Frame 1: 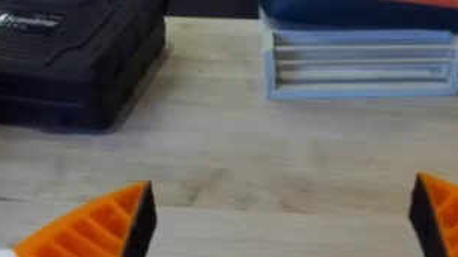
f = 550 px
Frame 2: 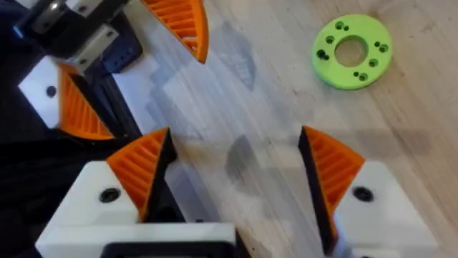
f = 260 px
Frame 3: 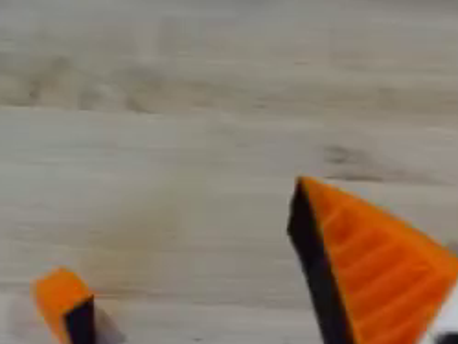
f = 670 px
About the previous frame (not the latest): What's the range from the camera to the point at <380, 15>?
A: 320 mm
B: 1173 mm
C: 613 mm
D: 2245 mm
A
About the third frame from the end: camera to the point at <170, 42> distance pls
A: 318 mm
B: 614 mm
B
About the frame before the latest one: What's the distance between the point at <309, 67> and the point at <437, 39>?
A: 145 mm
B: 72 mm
A
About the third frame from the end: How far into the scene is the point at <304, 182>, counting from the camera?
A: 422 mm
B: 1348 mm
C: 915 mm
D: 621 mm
A
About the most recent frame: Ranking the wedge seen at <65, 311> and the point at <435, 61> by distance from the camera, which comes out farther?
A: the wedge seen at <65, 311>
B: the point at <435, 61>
B
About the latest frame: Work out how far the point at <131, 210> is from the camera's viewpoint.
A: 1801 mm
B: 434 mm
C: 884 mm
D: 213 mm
B
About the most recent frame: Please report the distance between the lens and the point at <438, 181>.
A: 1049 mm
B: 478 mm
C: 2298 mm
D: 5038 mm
B
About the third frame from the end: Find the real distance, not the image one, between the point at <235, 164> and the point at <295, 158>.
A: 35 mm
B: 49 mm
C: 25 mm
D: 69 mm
B
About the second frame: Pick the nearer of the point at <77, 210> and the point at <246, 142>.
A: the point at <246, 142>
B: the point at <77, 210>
B
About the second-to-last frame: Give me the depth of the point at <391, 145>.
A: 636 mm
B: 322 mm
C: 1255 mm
B
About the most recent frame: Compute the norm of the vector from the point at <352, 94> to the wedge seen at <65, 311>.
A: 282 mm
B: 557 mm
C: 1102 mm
A
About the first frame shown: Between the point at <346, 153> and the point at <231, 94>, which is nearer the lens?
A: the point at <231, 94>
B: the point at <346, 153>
B
